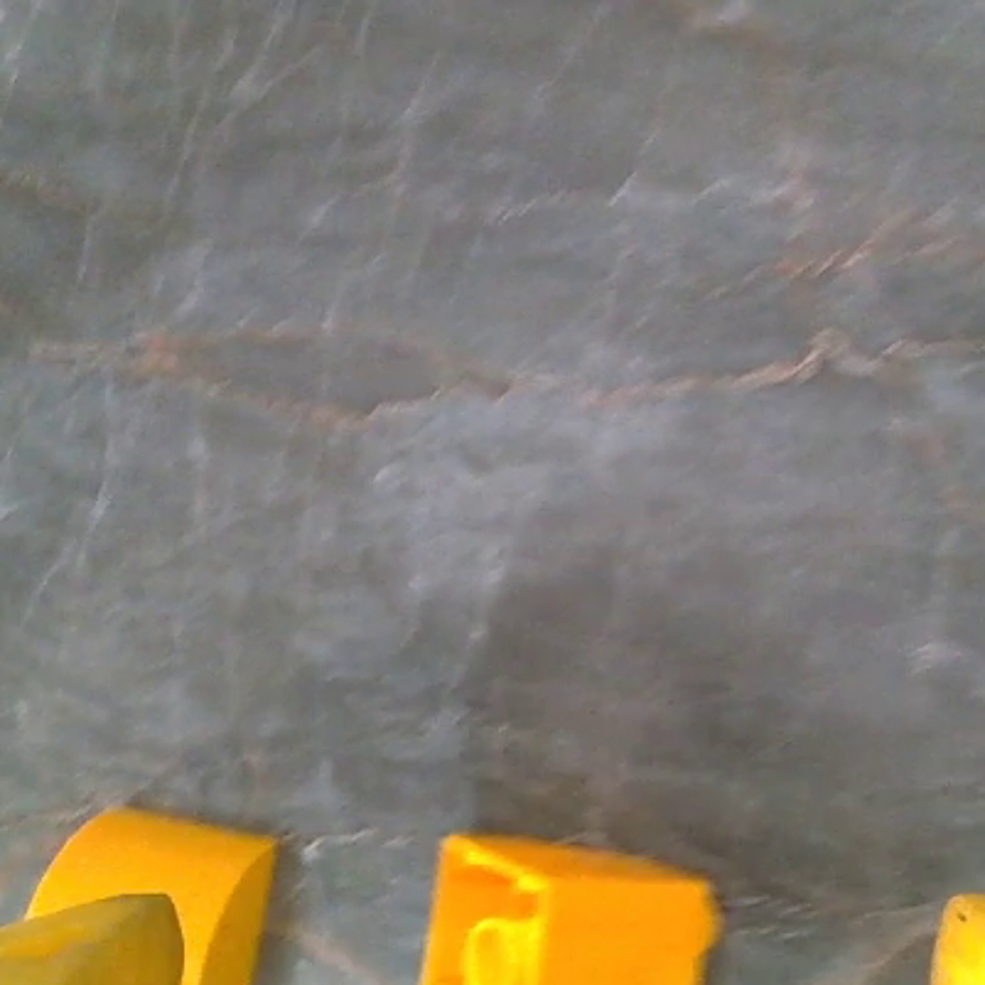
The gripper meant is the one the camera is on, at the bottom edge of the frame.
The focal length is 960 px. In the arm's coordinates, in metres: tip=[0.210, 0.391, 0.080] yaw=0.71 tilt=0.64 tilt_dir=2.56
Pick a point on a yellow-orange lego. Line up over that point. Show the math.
Yellow-orange lego: at (566, 951)
Where the gripper would land: (617, 883)
Offset right in the picture ≈ -0.006 m
Offset up in the picture ≈ -0.008 m
Picture right, in the arm's axes = (cos(yaw), sin(yaw)) = (cos(0.71), sin(0.71)) = (0.758, 0.652)
Picture up, in the arm's axes = (-sin(yaw), cos(yaw)) = (-0.652, 0.758)
Move = offset right × picture right + offset up × picture up = -0.006 × (0.758, 0.652) + (-0.008) × (-0.652, 0.758) = (0.001, -0.010) m
Target = tip + move = (0.210, 0.391) + (0.001, -0.010) = (0.211, 0.381) m
Length of the move = √(0.001² + (-0.010)²) = 0.010 m
Lined up already (within 0.02 m)? 0.010 < 0.02, so yes
